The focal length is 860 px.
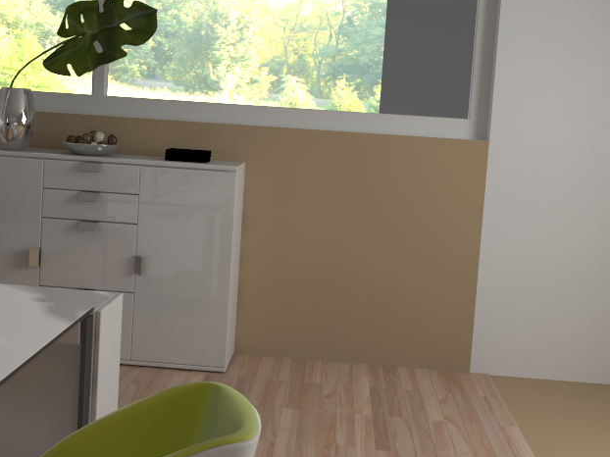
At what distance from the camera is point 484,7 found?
472 centimetres

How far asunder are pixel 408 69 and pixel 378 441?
6.84ft

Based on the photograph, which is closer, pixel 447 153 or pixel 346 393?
pixel 346 393

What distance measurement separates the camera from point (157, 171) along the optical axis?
445 centimetres

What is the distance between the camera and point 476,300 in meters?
4.86

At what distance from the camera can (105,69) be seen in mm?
4857

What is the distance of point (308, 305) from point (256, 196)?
2.24 feet

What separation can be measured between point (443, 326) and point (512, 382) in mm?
475

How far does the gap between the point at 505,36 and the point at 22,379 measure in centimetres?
305

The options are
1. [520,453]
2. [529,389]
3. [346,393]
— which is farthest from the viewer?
[529,389]

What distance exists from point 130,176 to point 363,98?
1.37 m

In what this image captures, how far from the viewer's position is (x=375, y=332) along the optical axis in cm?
491

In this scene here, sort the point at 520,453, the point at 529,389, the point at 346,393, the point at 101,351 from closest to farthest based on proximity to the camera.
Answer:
the point at 101,351 < the point at 520,453 < the point at 346,393 < the point at 529,389

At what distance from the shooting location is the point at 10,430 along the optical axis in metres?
3.09

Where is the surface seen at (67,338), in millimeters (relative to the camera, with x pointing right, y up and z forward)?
(-810, -374, 2958)

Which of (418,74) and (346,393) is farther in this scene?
(418,74)

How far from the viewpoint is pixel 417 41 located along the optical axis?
4.78m

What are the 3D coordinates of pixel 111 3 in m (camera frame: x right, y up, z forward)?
(-1.03, 1.20, 4.53)

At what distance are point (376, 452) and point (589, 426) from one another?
118 centimetres

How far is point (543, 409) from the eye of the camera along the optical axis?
4.40 m

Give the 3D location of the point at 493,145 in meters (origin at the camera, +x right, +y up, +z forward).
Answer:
(1.04, 0.46, 4.73)

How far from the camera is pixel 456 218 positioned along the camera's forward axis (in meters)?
4.80

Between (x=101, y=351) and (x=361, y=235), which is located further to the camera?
(x=361, y=235)
